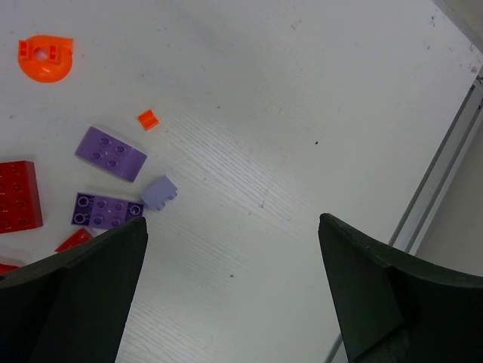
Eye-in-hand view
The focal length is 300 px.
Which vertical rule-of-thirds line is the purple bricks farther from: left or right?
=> right
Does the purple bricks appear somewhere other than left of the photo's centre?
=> no
